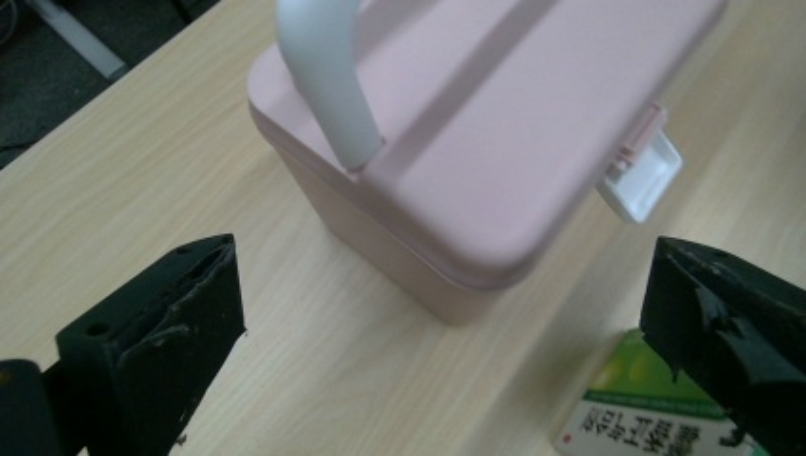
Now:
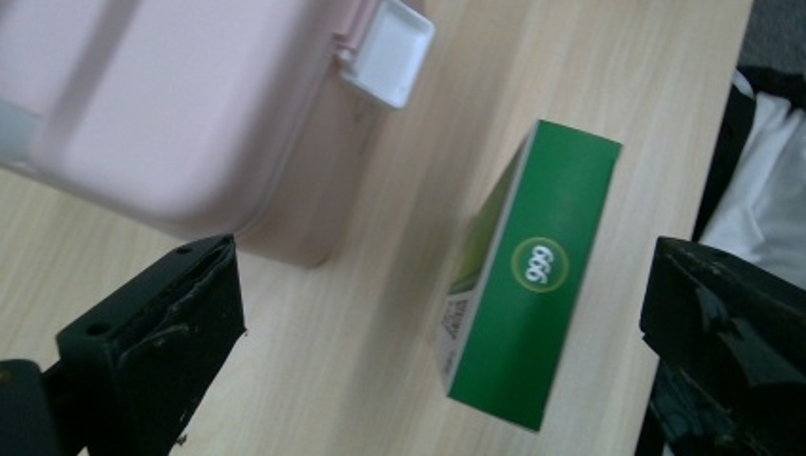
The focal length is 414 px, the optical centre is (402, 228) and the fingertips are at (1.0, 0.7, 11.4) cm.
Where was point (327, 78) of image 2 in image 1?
[597, 180]
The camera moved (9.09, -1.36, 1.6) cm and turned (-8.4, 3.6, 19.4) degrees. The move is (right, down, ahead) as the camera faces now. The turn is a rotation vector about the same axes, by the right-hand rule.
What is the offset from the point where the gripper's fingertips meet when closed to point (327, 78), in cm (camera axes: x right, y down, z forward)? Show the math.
In image 1: (597, 180)
Lens distortion: small
Without the rotation = (597, 180) rotated by (8.4, -3.6, -19.4) degrees = (536, 61)
Disparity in x = 536 - 327 = 209 px
Pixels from centre = 536 - 402 = 134 px
Depth = (focal length * move right - pixels from centre * move ahead) / disparity = (414 * 9.09 - 134 * 1.6) / 209 = (3763.26 - 214.4) / 209 = 3548.86 / 209 = 17.0 cm
Right of the camera = (x - centre x) * depth / focal length = (327 - 402) * 17.0 / 414 = -3.1 cm
Down from the camera = (y - centre y) * depth / focal length = (78 - 228) * 17.0 / 414 = -6.2 cm
From the fingertips = (right, down, depth) - fingertips = (-3.1, -6.2, 17.0) - (1.0, 0.7, 11.4) = (-4.1, -6.9, 5.6) cm
Between the fingers? no
